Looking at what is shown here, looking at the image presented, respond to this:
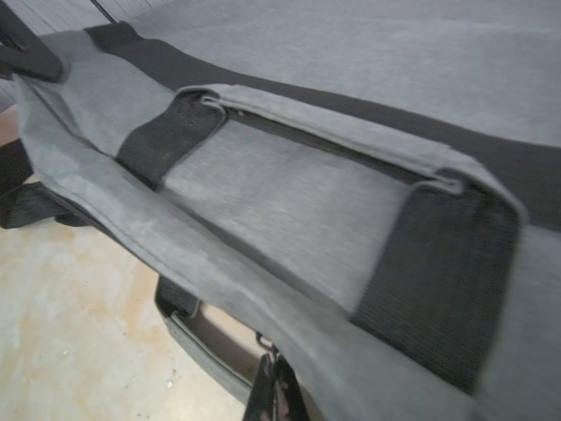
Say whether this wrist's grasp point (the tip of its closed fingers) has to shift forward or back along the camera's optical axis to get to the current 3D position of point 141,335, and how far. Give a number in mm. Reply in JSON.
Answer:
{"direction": "forward", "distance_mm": 70}

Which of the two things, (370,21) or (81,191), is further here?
(370,21)

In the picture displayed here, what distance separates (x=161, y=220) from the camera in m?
0.095

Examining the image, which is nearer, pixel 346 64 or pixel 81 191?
pixel 81 191

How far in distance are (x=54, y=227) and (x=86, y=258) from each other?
56 millimetres

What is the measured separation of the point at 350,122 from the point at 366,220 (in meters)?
0.043

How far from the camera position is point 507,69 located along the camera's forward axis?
0.359 ft

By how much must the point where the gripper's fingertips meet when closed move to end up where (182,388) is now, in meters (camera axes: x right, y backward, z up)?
(-0.061, -0.052, -0.052)

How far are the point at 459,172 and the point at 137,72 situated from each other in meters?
0.209

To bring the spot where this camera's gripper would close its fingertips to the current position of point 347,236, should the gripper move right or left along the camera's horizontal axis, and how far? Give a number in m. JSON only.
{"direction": "right", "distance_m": 0.025}

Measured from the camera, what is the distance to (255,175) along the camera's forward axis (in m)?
0.105

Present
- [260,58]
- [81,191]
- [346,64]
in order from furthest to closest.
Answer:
[260,58]
[346,64]
[81,191]

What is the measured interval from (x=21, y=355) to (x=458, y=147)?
0.978 ft

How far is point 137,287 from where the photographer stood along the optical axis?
18.0 centimetres

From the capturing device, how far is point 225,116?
0.134 meters

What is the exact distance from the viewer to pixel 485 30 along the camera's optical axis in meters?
0.126

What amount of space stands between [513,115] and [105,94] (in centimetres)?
22.1

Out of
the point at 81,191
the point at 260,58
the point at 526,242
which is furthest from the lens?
the point at 260,58

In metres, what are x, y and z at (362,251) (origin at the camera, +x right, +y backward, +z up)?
(0.029, -0.083, -0.014)

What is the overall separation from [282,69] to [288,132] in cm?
5.9

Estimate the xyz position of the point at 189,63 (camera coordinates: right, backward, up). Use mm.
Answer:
(-68, -178, 102)

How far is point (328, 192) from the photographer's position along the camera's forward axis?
95 millimetres

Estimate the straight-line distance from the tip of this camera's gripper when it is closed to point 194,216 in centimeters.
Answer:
6.2

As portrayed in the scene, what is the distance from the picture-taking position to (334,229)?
0.088 meters

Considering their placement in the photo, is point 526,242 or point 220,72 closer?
point 526,242

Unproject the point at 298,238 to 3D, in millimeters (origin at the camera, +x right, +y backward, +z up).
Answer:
(7, -89, -10)

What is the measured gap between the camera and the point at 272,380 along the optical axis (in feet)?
0.244
